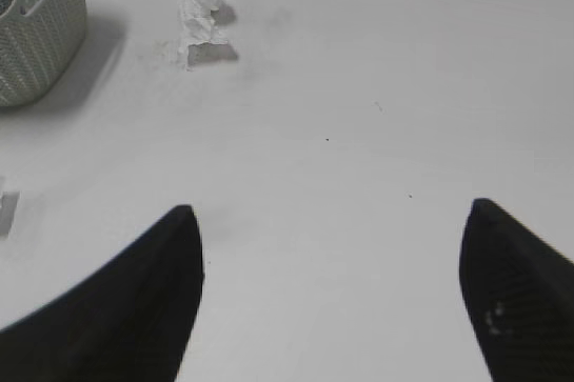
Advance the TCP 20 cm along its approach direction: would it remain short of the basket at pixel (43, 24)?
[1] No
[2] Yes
2

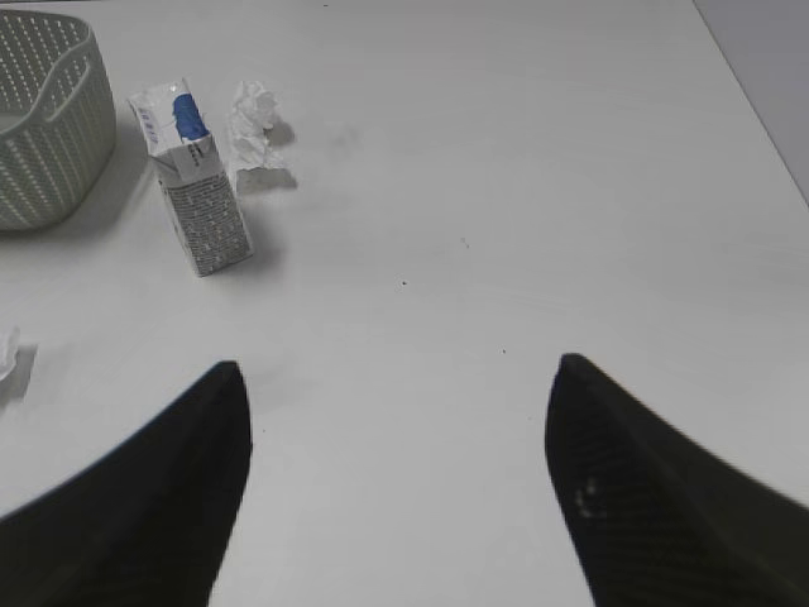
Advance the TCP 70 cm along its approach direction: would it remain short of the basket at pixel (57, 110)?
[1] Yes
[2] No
2

